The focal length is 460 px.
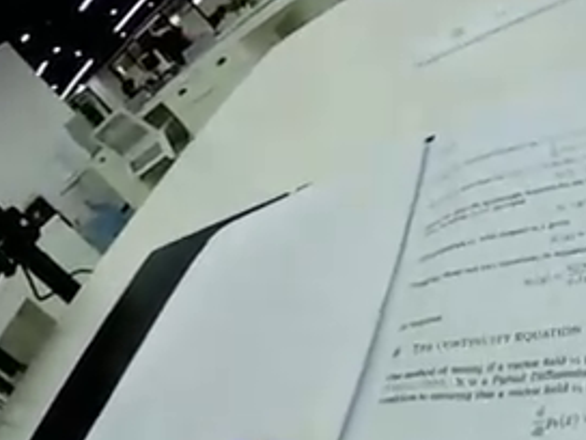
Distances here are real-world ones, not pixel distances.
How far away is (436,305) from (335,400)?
4.4 cm

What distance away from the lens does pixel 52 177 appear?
3.926 meters

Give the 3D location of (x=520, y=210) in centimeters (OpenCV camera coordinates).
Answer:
(7.8, -0.4, 14.2)

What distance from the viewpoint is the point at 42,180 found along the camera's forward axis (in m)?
3.883

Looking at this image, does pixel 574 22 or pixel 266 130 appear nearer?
pixel 574 22

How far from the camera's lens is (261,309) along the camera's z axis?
0.682 ft

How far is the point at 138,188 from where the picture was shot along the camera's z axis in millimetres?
3364

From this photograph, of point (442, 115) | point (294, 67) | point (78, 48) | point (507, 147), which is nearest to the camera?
point (507, 147)

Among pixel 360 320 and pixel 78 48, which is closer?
pixel 360 320

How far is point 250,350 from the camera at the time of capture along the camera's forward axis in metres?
0.188

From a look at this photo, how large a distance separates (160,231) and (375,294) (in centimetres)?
33.3

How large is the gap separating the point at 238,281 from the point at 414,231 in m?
0.111

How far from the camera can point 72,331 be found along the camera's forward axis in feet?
1.368

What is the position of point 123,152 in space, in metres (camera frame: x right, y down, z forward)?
(-1.245, -0.521, 3.203)

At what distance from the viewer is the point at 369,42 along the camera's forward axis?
477 mm

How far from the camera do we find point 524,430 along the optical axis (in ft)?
0.286

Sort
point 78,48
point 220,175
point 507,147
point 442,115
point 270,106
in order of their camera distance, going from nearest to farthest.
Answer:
point 507,147, point 442,115, point 220,175, point 270,106, point 78,48

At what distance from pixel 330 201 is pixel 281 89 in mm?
375

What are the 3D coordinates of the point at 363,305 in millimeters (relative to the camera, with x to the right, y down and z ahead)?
(26, 30, 162)

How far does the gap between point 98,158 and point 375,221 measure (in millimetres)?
3532

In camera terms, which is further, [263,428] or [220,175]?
[220,175]

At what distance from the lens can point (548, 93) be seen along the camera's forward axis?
183 mm

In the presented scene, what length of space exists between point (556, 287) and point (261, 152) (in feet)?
1.096
